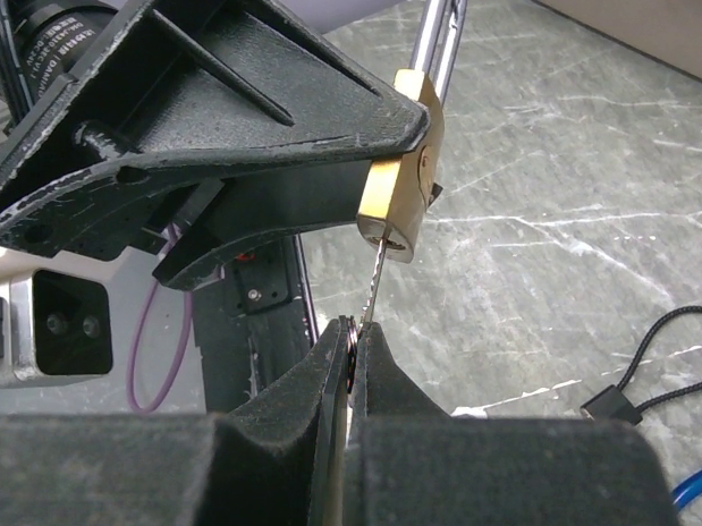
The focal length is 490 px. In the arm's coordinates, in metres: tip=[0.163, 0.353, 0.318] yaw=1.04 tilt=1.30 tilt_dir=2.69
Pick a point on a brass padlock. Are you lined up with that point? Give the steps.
Brass padlock: pixel (397, 192)
Going straight down, the gripper lands at: (467, 432)
Error right in the image ≈ 0.020 m (measured parallel to the ground, though from here the point appears left of the landing spot)
Error up in the image ≈ 0.031 m
Image right, in the arm's axes = (cos(yaw), sin(yaw)) = (cos(1.04), sin(1.04)) = (0.506, 0.862)
Image up, in the arm's axes = (-sin(yaw), cos(yaw)) = (-0.862, 0.506)
Move = error right × image right + error up × image up = 0.020 × (0.506, 0.862) + 0.031 × (-0.862, 0.506) = (-0.017, 0.033) m
Target = tip + move = (0.163, 0.353) + (-0.017, 0.033) = (0.146, 0.386) m
Length of the move = √((-0.017)² + 0.033²) = 0.037 m
Lined up (within 0.02 m)? 0.037 ≥ 0.02, so no
